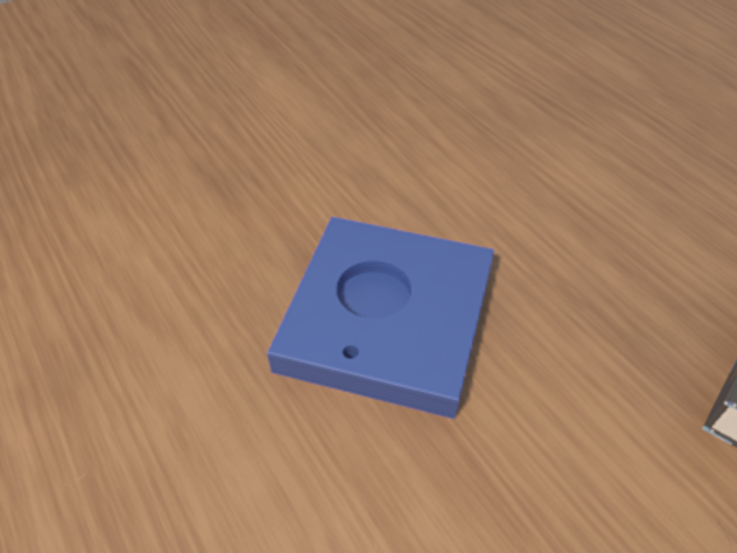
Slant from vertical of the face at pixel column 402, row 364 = 90 degrees
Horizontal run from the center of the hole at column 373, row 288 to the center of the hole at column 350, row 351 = 3cm
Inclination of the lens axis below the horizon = 49 degrees
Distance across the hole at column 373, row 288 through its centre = 3cm
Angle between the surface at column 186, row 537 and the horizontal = 0 degrees
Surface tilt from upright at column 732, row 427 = 1 degree
